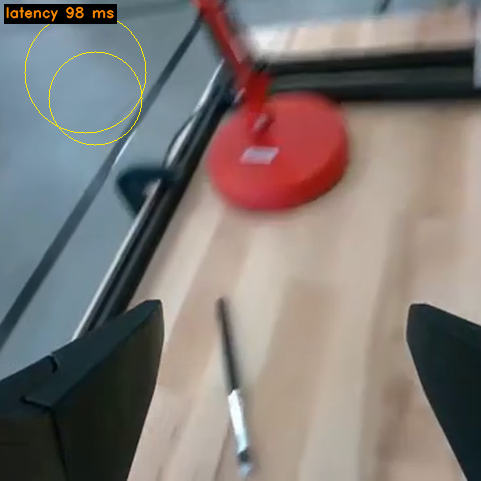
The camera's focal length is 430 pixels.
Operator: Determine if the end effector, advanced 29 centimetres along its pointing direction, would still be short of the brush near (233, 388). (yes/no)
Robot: no
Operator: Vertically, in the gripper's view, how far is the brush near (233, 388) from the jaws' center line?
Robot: In the wrist camera image, the vertical offset of the brush near (233, 388) from the gripper's pointing line is 15.3 centimetres down.
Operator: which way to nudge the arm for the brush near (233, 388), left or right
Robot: Aligning the TCP with the brush near (233, 388) requires a shift to the left.
